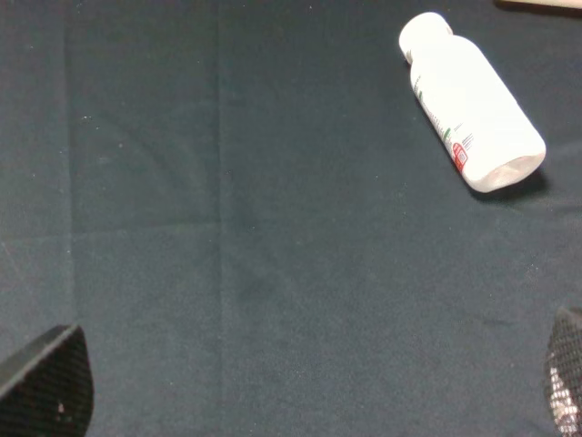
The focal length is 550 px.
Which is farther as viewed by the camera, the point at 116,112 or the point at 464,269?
the point at 116,112

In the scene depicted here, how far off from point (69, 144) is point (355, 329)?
258 mm

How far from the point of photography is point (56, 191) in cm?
40.8

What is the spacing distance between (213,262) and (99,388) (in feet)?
0.345

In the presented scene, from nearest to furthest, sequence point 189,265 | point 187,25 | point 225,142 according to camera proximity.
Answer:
1. point 189,265
2. point 225,142
3. point 187,25

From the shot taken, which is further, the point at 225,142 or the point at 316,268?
the point at 225,142

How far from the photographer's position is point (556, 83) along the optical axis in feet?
1.560

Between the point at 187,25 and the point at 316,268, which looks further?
the point at 187,25

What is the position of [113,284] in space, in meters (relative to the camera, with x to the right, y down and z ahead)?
(-0.119, 0.046, 0.374)

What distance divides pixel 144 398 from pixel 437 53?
32.5 centimetres

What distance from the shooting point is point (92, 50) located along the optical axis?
0.480 m

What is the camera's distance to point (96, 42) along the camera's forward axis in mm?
486

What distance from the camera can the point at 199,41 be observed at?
48.9cm

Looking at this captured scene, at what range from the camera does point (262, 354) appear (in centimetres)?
35.3

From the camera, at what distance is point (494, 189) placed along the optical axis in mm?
419

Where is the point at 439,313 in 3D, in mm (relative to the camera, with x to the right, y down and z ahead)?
(99, 65, 370)

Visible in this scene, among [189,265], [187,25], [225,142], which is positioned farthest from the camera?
[187,25]

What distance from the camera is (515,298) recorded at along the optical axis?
14.82 inches

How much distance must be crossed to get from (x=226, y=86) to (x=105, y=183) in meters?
0.130

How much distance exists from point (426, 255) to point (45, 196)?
27.7cm

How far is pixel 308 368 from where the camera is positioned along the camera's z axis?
0.349 m

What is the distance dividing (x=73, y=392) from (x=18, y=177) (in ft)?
1.151

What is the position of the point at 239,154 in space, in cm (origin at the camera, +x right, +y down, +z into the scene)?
(-4.0, -4.8, 42.9)
